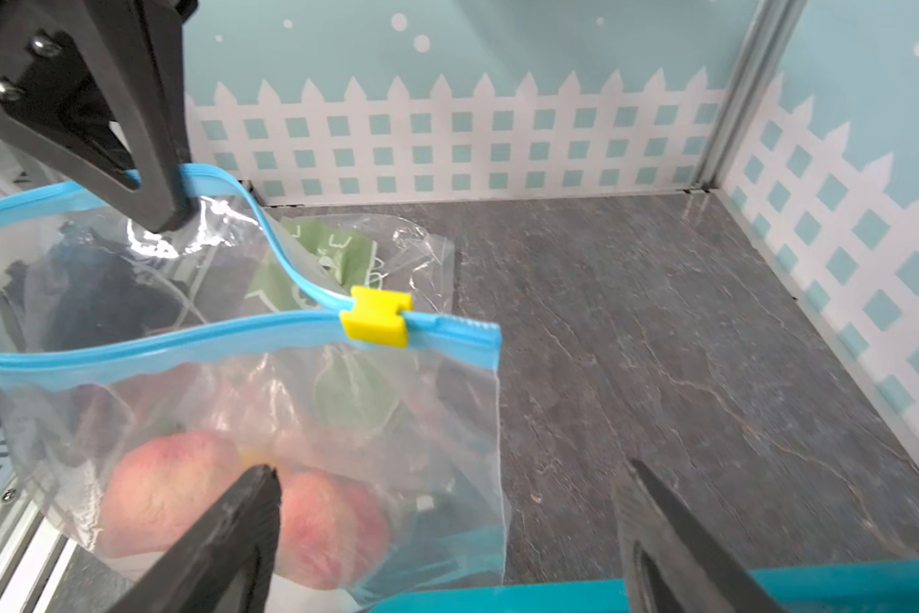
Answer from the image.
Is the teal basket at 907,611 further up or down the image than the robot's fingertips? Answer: down
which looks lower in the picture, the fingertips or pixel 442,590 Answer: pixel 442,590
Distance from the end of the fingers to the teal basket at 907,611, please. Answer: around 13.1 inches
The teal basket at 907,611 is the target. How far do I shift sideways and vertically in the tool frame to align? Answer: right: 10.2 inches; down: 7.6 inches
